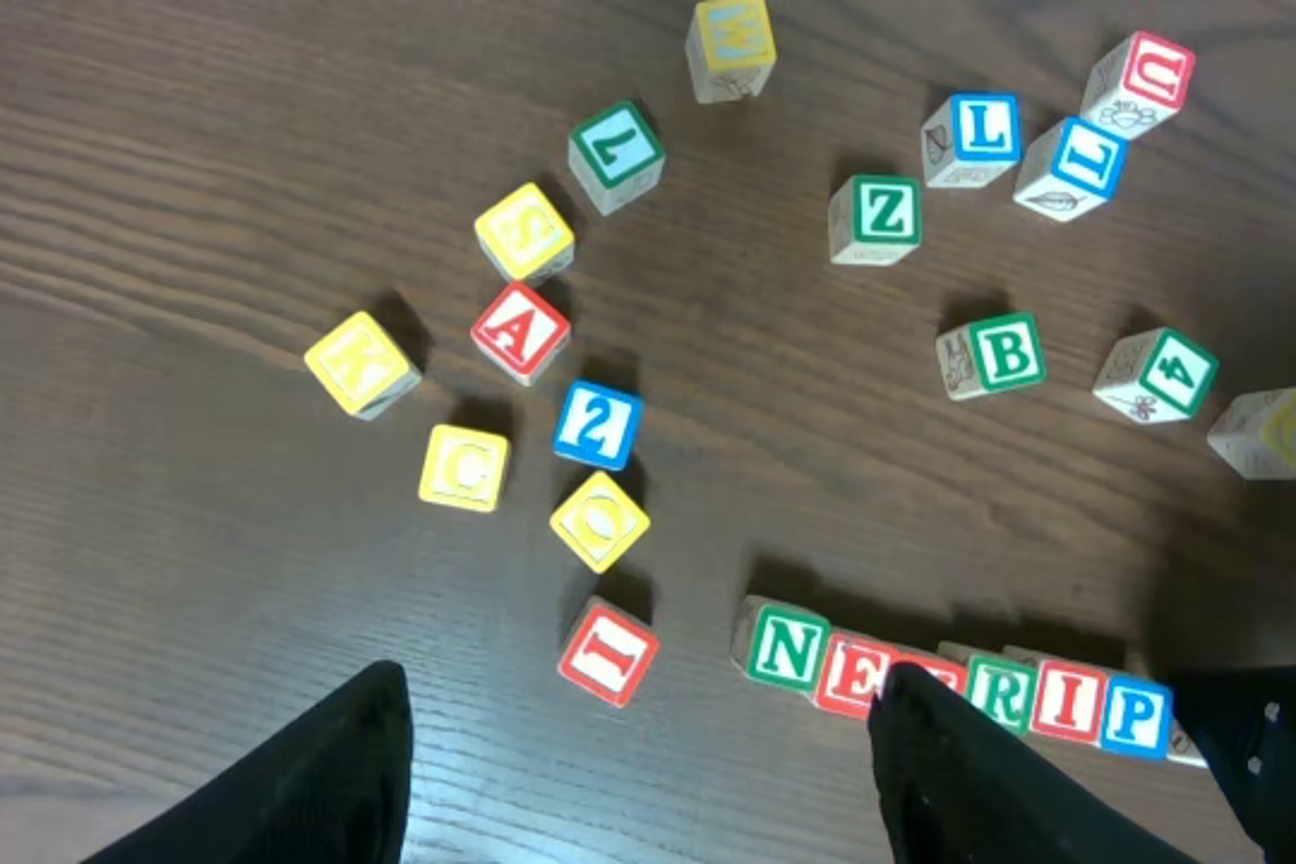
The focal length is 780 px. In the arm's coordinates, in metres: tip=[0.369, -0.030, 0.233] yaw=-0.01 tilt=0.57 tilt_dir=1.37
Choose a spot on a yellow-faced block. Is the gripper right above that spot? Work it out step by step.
Yellow-faced block: pixel (601, 524)
Going straight down, the gripper lands at: (567, 569)
Gap right in the image ≈ 0.012 m
Gap up in the image ≈ 0.020 m
Image right, in the arm's axes = (cos(yaw), sin(yaw)) = (cos(-0.01), sin(-0.01)) = (1.000, -0.010)
Image up, in the arm's axes = (-sin(yaw), cos(yaw)) = (0.010, 1.000)
Move = gap right × image right + gap up × image up = 0.012 × (1.000, -0.010) + 0.020 × (0.010, 1.000) = (0.012, 0.020) m
New position = tip + move = (0.369, -0.030) + (0.012, 0.020) = (0.381, -0.010) m
Length of the move = √(0.012² + 0.020²) = 0.023 m
Lined up (within 0.02 m)? 0.023 ≥ 0.02, so no
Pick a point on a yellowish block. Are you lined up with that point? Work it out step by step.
Yellowish block: pixel (361, 368)
Going straight down, the gripper lands at: (567, 569)
Gap right in the image ≈ -0.082 m
Gap up in the image ≈ 0.079 m
Image right, in the arm's axes = (cos(yaw), sin(yaw)) = (cos(-0.01), sin(-0.01)) = (1.000, -0.010)
Image up, in the arm's axes = (-sin(yaw), cos(yaw)) = (0.010, 1.000)
Move = gap right × image right + gap up × image up = -0.082 × (1.000, -0.010) + 0.079 × (0.010, 1.000) = (-0.081, 0.080) m
New position = tip + move = (0.369, -0.030) + (-0.081, 0.080) = (0.288, 0.050) m
Length of the move = √((-0.081)² + 0.080²) = 0.114 m
Lined up (within 0.02 m)? 0.114 ≥ 0.02, so no
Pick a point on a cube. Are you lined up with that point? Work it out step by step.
Cube: pixel (1162, 368)
Going straight down, the gripper lands at: (567, 569)
Gap right in the image ≈ 0.254 m
Gap up in the image ≈ 0.088 m
Image right, in the arm's axes = (cos(yaw), sin(yaw)) = (cos(-0.01), sin(-0.01)) = (1.000, -0.010)
Image up, in the arm's axes = (-sin(yaw), cos(yaw)) = (0.010, 1.000)
Move = gap right × image right + gap up × image up = 0.254 × (1.000, -0.010) + 0.088 × (0.010, 1.000) = (0.255, 0.085) m
New position = tip + move = (0.369, -0.030) + (0.255, 0.085) = (0.624, 0.055) m
Length of the move = √(0.255² + 0.085²) = 0.269 m
Lined up (within 0.02 m)? 0.269 ≥ 0.02, so no
